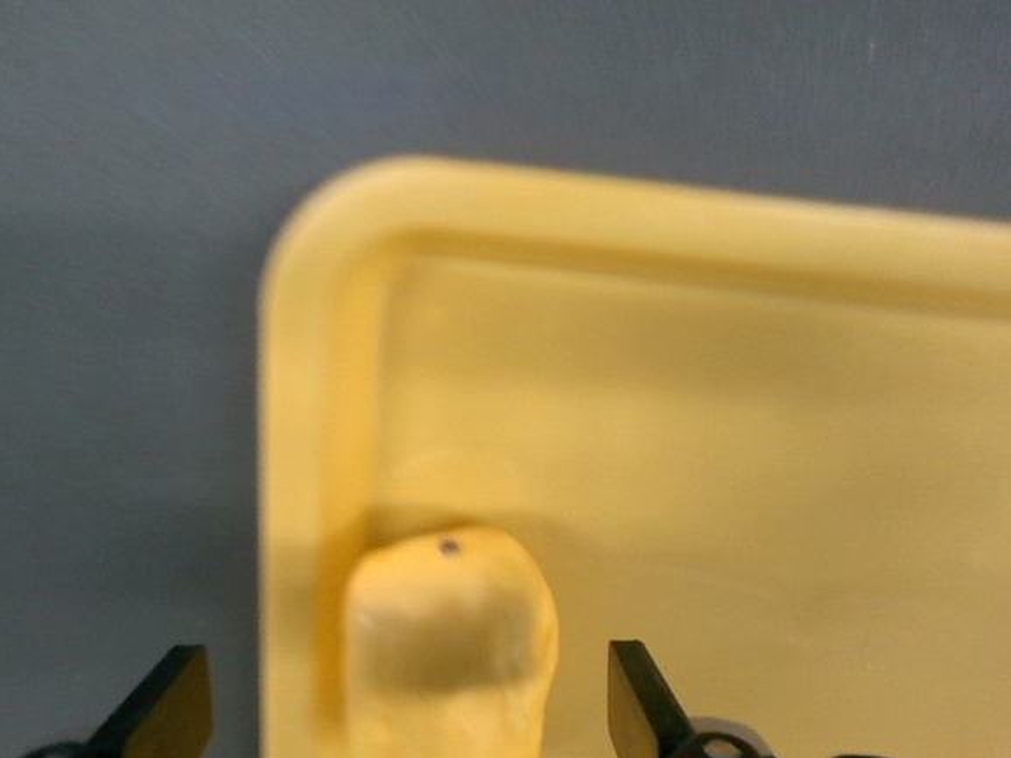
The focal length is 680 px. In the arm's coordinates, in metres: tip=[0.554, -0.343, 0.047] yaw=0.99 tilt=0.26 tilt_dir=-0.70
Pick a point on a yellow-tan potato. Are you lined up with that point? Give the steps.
Yellow-tan potato: pixel (450, 677)
Spot straight below the gripper: (416, 642)
Error right in the image ≈ 0.009 m
Error up in the image ≈ -0.010 m
Image right, in the arm's axes = (cos(yaw), sin(yaw)) = (cos(0.99), sin(0.99)) = (0.549, 0.836)
Image up, in the arm's axes = (-sin(yaw), cos(yaw)) = (-0.836, 0.549)
Move = error right × image right + error up × image up = 0.009 × (0.549, 0.836) + (-0.010) × (-0.836, 0.549) = (0.013, 0.002) m
New position = tip + move = (0.554, -0.343) + (0.013, 0.002) = (0.567, -0.341) m
Length of the move = √(0.013² + 0.002²) = 0.013 m
Lined up (within 0.02 m)? 0.013 < 0.02, so yes
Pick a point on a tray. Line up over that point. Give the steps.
Tray: pixel (732, 440)
Spot straight below the gripper: (416, 642)
Error right in the image ≈ 0.090 m
Error up in the image ≈ 0.043 m
Image right, in the arm's axes = (cos(yaw), sin(yaw)) = (cos(0.99), sin(0.99)) = (0.549, 0.836)
Image up, in the arm's axes = (-sin(yaw), cos(yaw)) = (-0.836, 0.549)
Move = error right × image right + error up × image up = 0.090 × (0.549, 0.836) + 0.043 × (-0.836, 0.549) = (0.013, 0.099) m
New position = tip + move = (0.554, -0.343) + (0.013, 0.099) = (0.567, -0.244) m
Length of the move = √(0.013² + 0.099²) = 0.100 m
Lined up already (within 0.02 m)? 0.100 ≥ 0.02, so no
